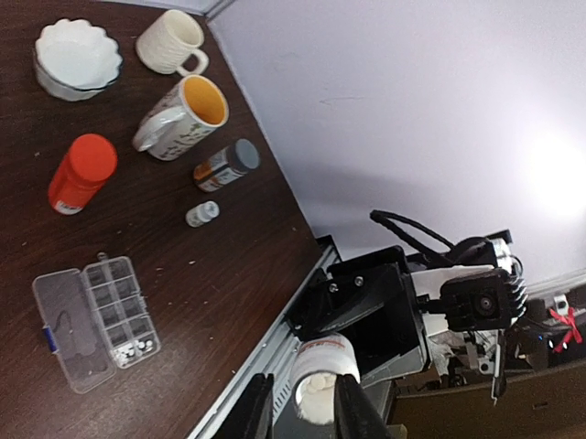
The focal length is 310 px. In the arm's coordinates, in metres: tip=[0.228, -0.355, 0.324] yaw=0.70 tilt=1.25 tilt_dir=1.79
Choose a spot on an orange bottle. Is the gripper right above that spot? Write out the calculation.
Orange bottle: at (90, 160)
Spot straight below the gripper: (72, 368)
Error right in the image ≈ -0.073 m (measured in the arm's xy plane; from this camera angle, the point appears right of the landing spot)
Error up in the image ≈ 0.179 m
Image right, in the arm's axes = (cos(yaw), sin(yaw)) = (cos(0.70), sin(0.70)) = (0.765, 0.644)
Image up, in the arm's axes = (-sin(yaw), cos(yaw)) = (-0.644, 0.765)
Move = error right × image right + error up × image up = -0.073 × (0.765, 0.644) + 0.179 × (-0.644, 0.765) = (-0.171, 0.090) m
Goal = tip + move = (0.228, -0.355) + (-0.171, 0.090) = (0.057, -0.265) m
Length of the move = √((-0.171)² + 0.090²) = 0.193 m
Lined up (within 0.02 m)? 0.193 ≥ 0.02, so no
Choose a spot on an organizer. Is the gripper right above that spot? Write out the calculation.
Organizer: at (98, 329)
Spot straight below the gripper: (72, 368)
Error right in the image ≈ 0.022 m
Error up in the image ≈ 0.053 m
Image right, in the arm's axes = (cos(yaw), sin(yaw)) = (cos(0.70), sin(0.70)) = (0.765, 0.644)
Image up, in the arm's axes = (-sin(yaw), cos(yaw)) = (-0.644, 0.765)
Move = error right × image right + error up × image up = 0.022 × (0.765, 0.644) + 0.053 × (-0.644, 0.765) = (-0.017, 0.055) m
Goal = tip + move = (0.228, -0.355) + (-0.017, 0.055) = (0.211, -0.300) m
Length of the move = √((-0.017)² + 0.055²) = 0.058 m
Lined up (within 0.02 m)? 0.058 ≥ 0.02, so no
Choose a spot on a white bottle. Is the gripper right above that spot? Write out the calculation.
White bottle: at (202, 214)
Spot straight below the gripper: (72, 368)
Error right in the image ≈ 0.113 m
Error up in the image ≈ 0.251 m
Image right, in the arm's axes = (cos(yaw), sin(yaw)) = (cos(0.70), sin(0.70)) = (0.765, 0.644)
Image up, in the arm's axes = (-sin(yaw), cos(yaw)) = (-0.644, 0.765)
Move = error right × image right + error up × image up = 0.113 × (0.765, 0.644) + 0.251 × (-0.644, 0.765) = (-0.075, 0.265) m
Goal = tip + move = (0.228, -0.355) + (-0.075, 0.265) = (0.153, -0.090) m
Length of the move = √((-0.075)² + 0.265²) = 0.275 m
Lined up (within 0.02 m)? 0.275 ≥ 0.02, so no
